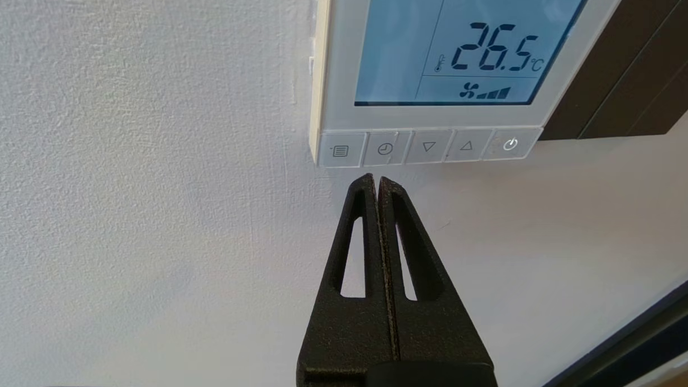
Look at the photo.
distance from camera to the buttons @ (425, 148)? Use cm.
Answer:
roughly 13.0 cm
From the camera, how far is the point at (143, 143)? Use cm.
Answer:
roughly 12.2 cm
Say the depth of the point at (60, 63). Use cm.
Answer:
roughly 9.9 cm
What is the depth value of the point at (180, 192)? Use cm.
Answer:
roughly 14.0 cm
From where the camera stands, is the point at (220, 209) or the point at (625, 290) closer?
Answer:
the point at (220, 209)
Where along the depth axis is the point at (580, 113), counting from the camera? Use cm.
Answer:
roughly 14.6 cm
